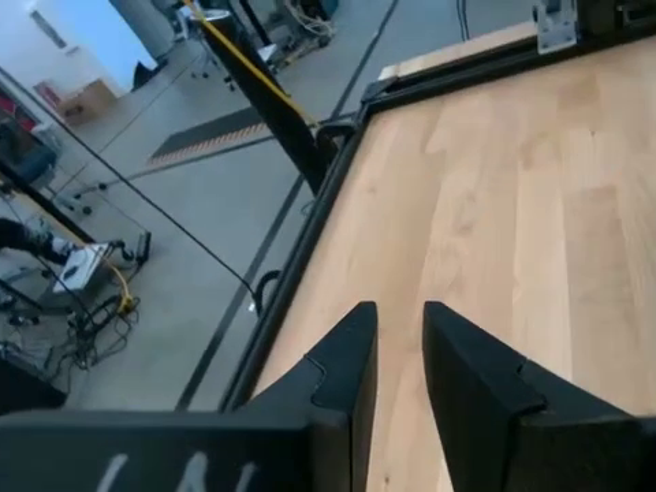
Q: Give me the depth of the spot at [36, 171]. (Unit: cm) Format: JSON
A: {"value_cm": 366.0}
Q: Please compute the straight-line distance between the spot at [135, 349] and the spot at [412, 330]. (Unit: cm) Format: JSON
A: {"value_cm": 220.2}
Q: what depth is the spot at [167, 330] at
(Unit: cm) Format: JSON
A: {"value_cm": 228.3}
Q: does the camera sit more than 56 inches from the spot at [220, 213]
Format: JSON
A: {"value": true}
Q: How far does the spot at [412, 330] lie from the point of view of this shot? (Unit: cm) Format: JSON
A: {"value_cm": 41.7}
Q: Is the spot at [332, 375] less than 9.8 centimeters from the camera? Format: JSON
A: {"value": true}
